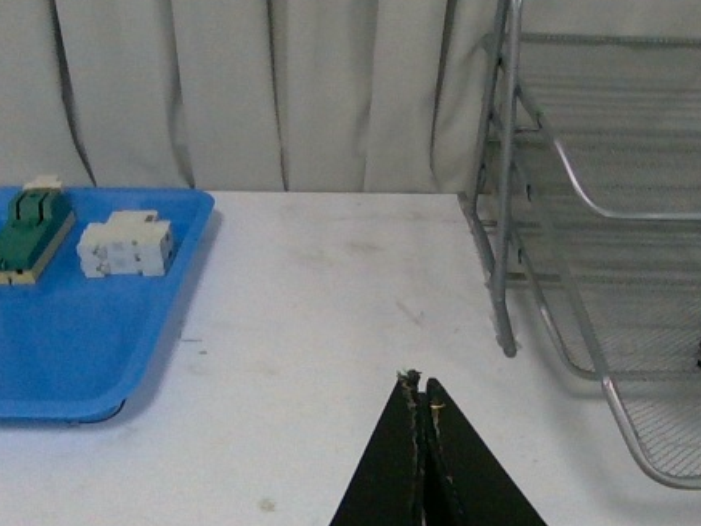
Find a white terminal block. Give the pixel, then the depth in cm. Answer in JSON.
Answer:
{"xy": [124, 246], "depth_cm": 59.3}

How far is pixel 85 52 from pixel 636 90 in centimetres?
57.1

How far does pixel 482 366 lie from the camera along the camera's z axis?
50.8 cm

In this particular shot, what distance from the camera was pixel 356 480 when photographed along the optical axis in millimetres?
76

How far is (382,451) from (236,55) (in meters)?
0.63

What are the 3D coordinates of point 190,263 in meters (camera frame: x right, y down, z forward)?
(-0.147, 0.001, 0.588)

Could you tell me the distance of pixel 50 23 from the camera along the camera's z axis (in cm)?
64.1

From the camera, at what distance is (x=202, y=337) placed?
53.5cm

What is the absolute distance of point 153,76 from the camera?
66.5 cm

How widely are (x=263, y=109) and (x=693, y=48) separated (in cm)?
44.7

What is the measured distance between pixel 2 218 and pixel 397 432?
0.72 m

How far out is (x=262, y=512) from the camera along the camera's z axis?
0.39 m

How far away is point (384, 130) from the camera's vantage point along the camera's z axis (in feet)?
2.31

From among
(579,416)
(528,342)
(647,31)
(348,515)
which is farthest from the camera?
(647,31)

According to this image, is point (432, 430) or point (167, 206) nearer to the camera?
point (432, 430)

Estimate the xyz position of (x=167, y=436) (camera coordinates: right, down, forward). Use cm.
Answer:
(-12.5, 11.9, 44.1)

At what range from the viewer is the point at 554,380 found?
1.620 ft

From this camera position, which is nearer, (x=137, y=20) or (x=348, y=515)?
(x=348, y=515)

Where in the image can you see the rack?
[672, 185]
